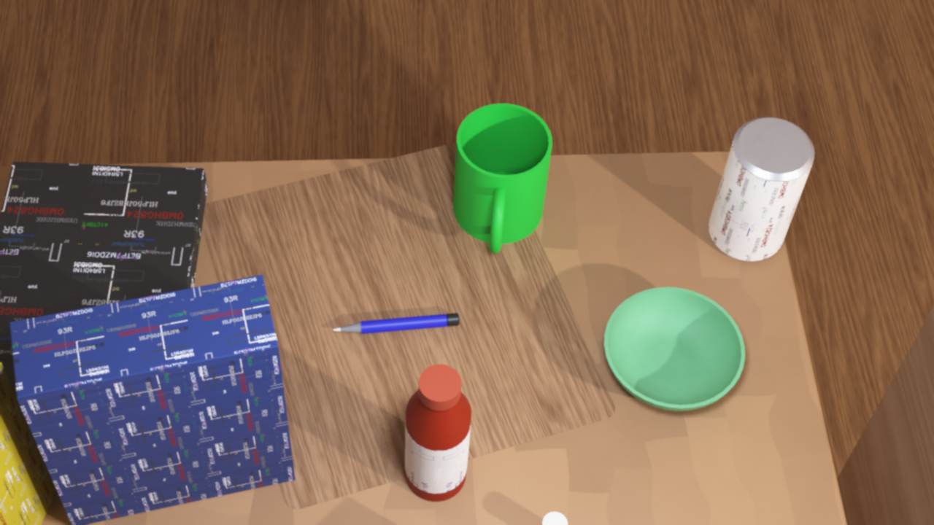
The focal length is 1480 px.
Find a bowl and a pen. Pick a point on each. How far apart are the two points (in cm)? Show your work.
Bowl: at (674, 348), depth ~ 121.7 cm
Pen: at (402, 324), depth ~ 121.3 cm
Offset across the image ~ 22.5 cm
Depth offset = 121.7 - 121.3 = 0.4 cm
Total distance = sqrt(offset across the image**2 + depth offset**2) = sqrt(22.5**2 + 0.4**2) = 22.5 cm
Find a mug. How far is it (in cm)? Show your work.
Location: (501, 153)
Edge pixels: (489, 249), (509, 104)
Size in pixels = sqrt((509 - 489)**2 + (249 - 104)**2) = 146 px
True size ~ 12.7 cm
Depth = focal length * true size / size in pixels = 1480 * 12.7 / 146 = 128.7 cm
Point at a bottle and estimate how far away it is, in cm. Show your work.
Location: (437, 435)
Edge pixels: (406, 432), (469, 434)
Size in pixels = sqrt((469 - 406)**2 + (434 - 432)**2) = 63 px
True size ~ 4.6 cm
Depth = focal length * true size / size in pixels = 1480 * 4.6 / 63 = 108.1 cm
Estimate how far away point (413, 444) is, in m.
1.07
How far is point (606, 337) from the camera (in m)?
1.19
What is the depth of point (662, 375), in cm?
120.2
